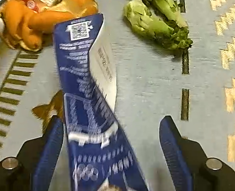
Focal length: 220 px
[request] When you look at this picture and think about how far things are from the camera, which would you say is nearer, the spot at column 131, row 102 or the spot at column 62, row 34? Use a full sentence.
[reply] Comparing how far the spot at column 131, row 102 and the spot at column 62, row 34 are from the camera, the nearer is the spot at column 62, row 34.
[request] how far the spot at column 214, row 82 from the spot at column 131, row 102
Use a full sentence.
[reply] The spot at column 131, row 102 lies at a distance from the spot at column 214, row 82 of about 2.8 inches.
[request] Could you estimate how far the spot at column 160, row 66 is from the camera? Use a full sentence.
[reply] The spot at column 160, row 66 lies at roughly 7.3 inches from the camera.
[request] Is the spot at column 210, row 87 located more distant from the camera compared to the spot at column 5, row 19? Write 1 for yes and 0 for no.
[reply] 0
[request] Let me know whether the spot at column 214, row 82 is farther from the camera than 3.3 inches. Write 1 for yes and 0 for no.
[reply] 1
